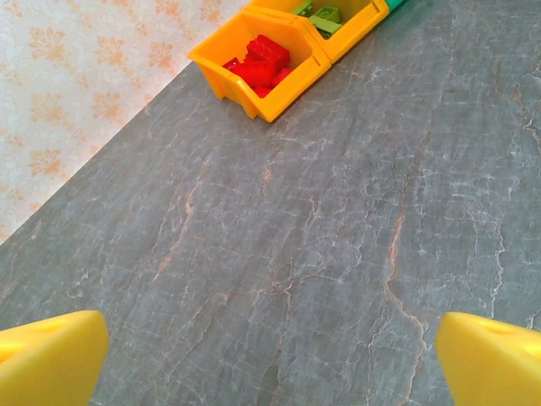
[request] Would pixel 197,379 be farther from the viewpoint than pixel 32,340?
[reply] yes
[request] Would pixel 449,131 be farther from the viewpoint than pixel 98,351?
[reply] yes
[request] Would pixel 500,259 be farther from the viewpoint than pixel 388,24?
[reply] no
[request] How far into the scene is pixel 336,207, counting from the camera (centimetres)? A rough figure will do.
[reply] 36
